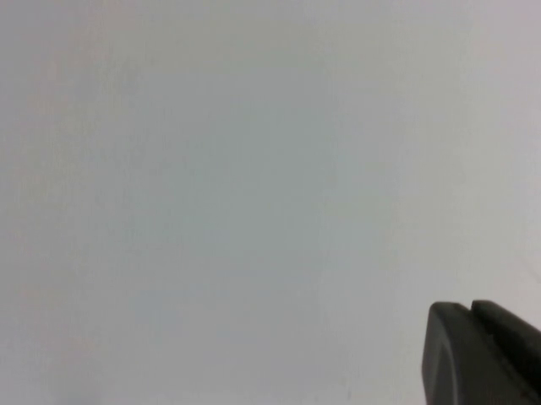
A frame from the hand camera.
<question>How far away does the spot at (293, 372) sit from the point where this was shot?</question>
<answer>62.9 cm</answer>
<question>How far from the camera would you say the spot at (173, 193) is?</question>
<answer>58.4 cm</answer>
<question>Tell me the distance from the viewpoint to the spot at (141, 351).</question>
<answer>61.9 cm</answer>
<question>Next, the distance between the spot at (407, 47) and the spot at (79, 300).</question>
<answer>47.3 cm</answer>
